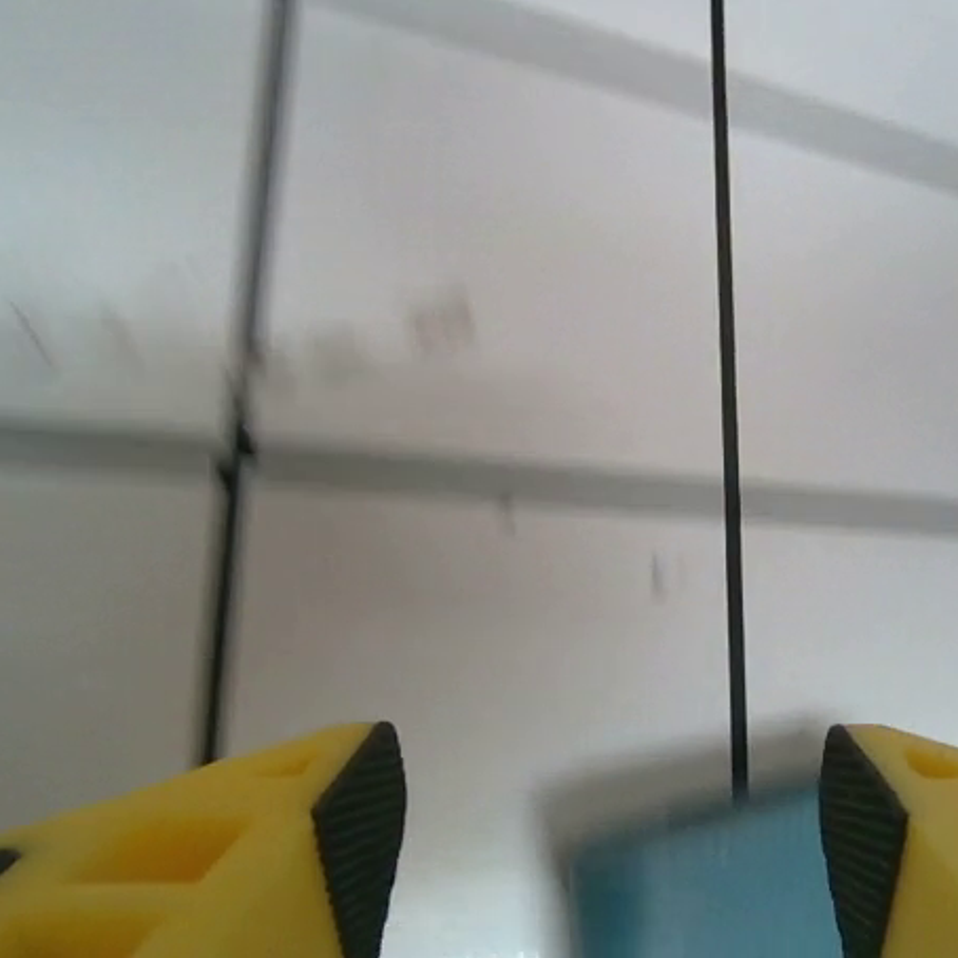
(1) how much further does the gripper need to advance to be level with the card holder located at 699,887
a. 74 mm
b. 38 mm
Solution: b
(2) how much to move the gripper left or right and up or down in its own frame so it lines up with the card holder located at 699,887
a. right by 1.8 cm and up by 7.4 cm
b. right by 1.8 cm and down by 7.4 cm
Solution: b
